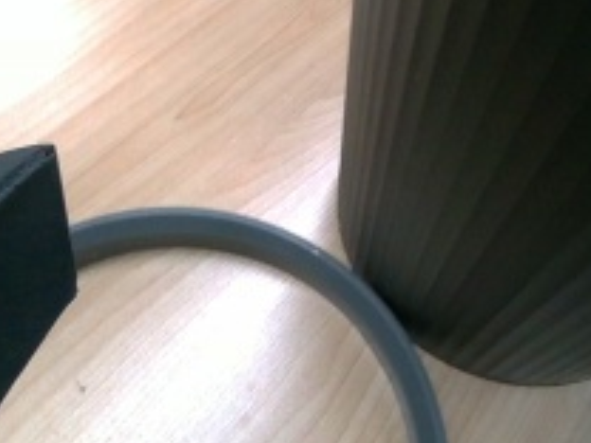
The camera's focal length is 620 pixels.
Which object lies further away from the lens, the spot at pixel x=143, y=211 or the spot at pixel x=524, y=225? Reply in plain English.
Checking the spot at pixel x=143, y=211 against the spot at pixel x=524, y=225, the farther from the camera turns out to be the spot at pixel x=143, y=211.
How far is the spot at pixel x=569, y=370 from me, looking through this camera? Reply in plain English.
The picture puts the spot at pixel x=569, y=370 at a depth of 26.9cm.
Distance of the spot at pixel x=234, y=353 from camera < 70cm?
yes
